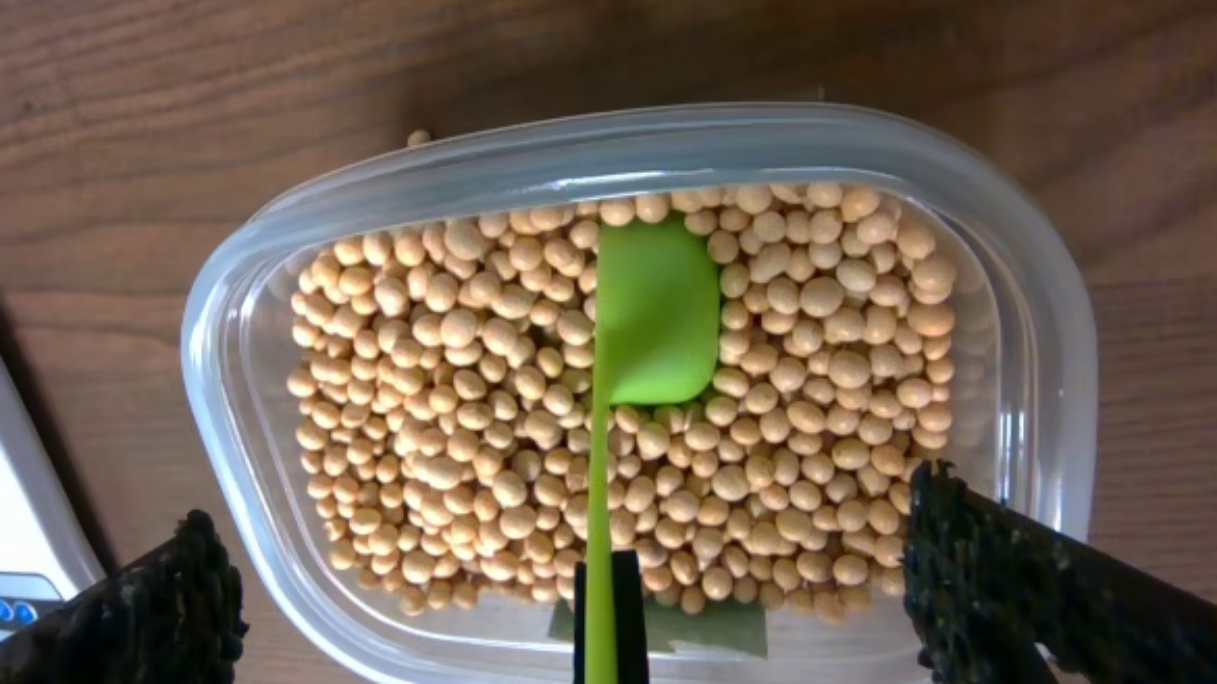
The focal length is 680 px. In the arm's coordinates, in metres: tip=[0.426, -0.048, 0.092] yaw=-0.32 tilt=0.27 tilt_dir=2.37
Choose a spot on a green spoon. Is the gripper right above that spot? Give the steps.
Green spoon: at (656, 358)
Where the gripper would land: (605, 410)
Offset right in the picture ≈ 0.010 m
Offset up in the picture ≈ 0.014 m
Picture right, in the arm's axes = (cos(yaw), sin(yaw)) = (cos(-0.32), sin(-0.32)) = (0.949, -0.315)
Picture up, in the arm's axes = (-sin(yaw), cos(yaw)) = (0.315, 0.949)
Move = offset right × picture right + offset up × picture up = 0.010 × (0.949, -0.315) + 0.014 × (0.315, 0.949) = (0.014, 0.010) m
Target = tip + move = (0.426, -0.048) + (0.014, 0.010) = (0.440, -0.038) m
Length of the move = √(0.014² + 0.010²) = 0.017 m
Lined up (within 0.02 m)? 0.017 < 0.02, so yes
